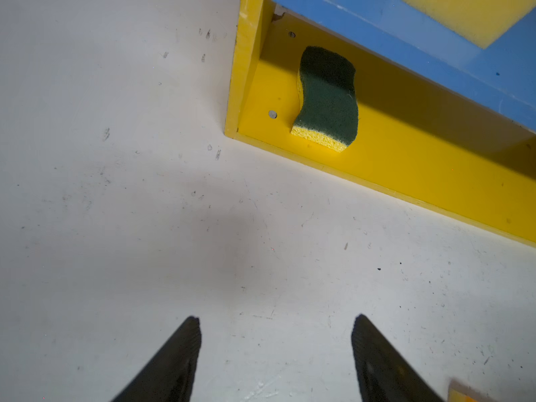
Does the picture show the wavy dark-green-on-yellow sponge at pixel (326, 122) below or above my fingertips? above
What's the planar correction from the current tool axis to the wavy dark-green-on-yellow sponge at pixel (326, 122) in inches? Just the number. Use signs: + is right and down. [+2.2, -1.8]
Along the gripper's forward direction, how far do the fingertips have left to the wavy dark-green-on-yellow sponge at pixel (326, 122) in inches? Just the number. 7.1
